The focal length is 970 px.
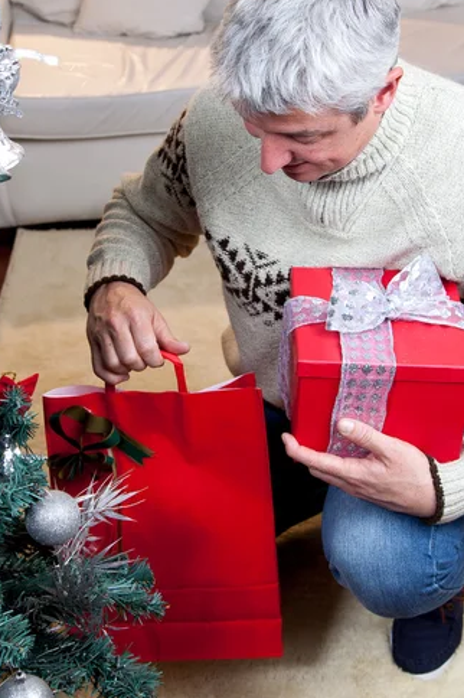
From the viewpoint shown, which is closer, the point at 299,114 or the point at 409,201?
the point at 299,114

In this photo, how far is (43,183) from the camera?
2.64 m

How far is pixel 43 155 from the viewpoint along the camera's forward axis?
2.60 metres

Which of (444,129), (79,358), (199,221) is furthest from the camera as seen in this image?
(79,358)

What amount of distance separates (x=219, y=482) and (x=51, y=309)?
3.91 feet

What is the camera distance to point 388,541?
124 centimetres

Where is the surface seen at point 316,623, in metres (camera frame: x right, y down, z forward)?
(0.13, 0.43, 1.54)

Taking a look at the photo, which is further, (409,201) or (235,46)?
(409,201)

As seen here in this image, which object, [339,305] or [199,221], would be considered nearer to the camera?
[339,305]

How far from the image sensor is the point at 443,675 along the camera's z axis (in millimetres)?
1457

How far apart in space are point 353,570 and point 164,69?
1.82 metres

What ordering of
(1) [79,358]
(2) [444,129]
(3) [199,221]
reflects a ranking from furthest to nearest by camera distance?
(1) [79,358] → (3) [199,221] → (2) [444,129]

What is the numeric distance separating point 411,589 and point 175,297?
1.26 metres

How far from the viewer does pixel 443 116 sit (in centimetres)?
116

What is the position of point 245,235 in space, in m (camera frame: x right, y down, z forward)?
(0.02, -0.15, 1.30)

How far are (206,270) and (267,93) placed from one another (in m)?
1.51

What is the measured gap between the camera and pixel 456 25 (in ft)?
9.40

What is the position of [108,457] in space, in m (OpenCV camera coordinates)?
(-0.16, 0.14, 1.22)

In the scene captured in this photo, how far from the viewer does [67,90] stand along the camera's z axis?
8.41 ft

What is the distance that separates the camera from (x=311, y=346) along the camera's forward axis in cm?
107

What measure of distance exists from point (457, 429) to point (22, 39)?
2.22 metres

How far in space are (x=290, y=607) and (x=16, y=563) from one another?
543 mm

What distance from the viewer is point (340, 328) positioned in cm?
108
